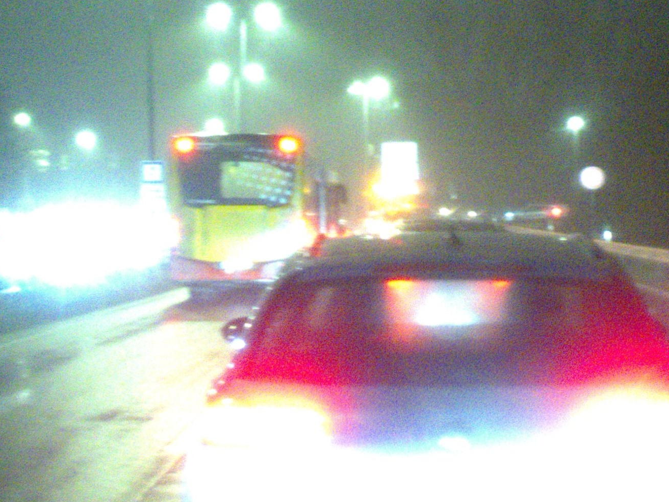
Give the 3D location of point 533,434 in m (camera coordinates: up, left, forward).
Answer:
(-0.53, -0.58, 5.05)

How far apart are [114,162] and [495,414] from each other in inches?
1591

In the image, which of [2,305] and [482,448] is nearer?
[482,448]

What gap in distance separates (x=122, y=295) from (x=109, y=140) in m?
11.6

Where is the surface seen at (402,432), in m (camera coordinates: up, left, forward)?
(-0.52, -0.20, 5.08)

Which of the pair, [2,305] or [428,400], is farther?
[2,305]

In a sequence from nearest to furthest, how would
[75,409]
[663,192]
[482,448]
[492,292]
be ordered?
[482,448], [492,292], [75,409], [663,192]

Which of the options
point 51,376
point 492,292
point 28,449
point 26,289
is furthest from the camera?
point 26,289

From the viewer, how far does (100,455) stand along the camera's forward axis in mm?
11461

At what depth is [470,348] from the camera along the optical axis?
17.0 feet

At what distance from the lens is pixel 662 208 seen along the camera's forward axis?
235 ft

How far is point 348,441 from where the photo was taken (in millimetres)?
5058

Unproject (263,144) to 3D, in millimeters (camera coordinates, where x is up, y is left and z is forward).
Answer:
(1904, 1269, 31464)

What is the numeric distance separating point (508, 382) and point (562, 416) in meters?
0.18

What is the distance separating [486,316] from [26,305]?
23171mm

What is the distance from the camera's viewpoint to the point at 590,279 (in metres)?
5.43

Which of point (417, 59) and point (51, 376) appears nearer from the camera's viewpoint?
point (417, 59)

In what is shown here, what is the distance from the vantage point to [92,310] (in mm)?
28712

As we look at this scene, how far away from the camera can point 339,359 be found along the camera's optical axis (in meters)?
5.15

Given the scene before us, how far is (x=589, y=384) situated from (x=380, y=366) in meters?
0.62

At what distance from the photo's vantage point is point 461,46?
5177mm

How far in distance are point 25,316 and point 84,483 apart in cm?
1611

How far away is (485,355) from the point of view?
17.1ft
